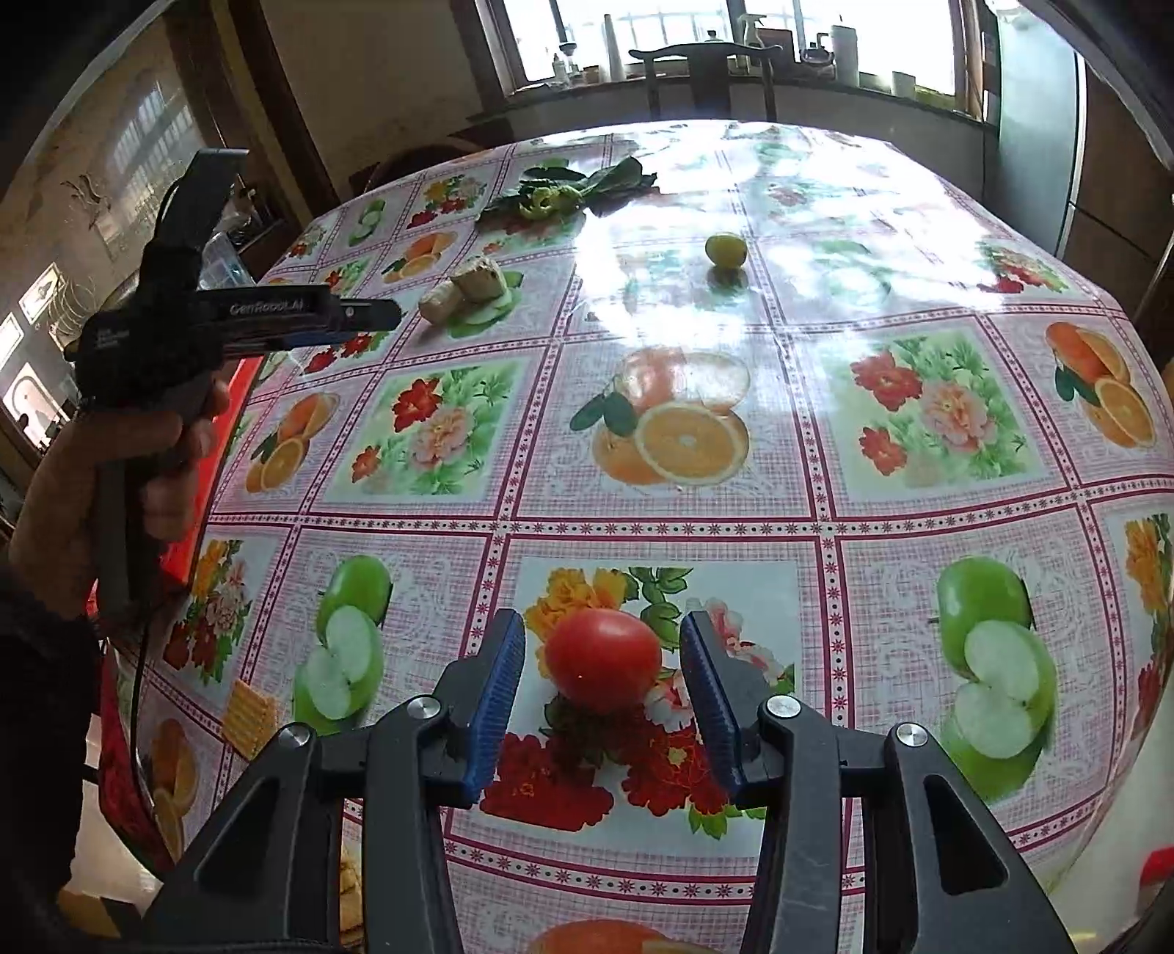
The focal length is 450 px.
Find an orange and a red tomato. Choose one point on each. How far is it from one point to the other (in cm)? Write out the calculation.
Orange: pixel (690, 445), depth ≈ 18.2 cm
Red tomato: pixel (601, 654), depth ≈ 11.6 cm
Difference in the image plane ≈ 7.4 cm
Depth difference = 18.2 - 11.6 = 6.6 cm
Straight-line distance = √(difference in the image plane² + depth difference²) = √(7.4² + 6.6²) = 9.9 cm
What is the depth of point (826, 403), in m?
0.180
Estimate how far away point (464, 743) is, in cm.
7.0
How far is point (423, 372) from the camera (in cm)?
25.5
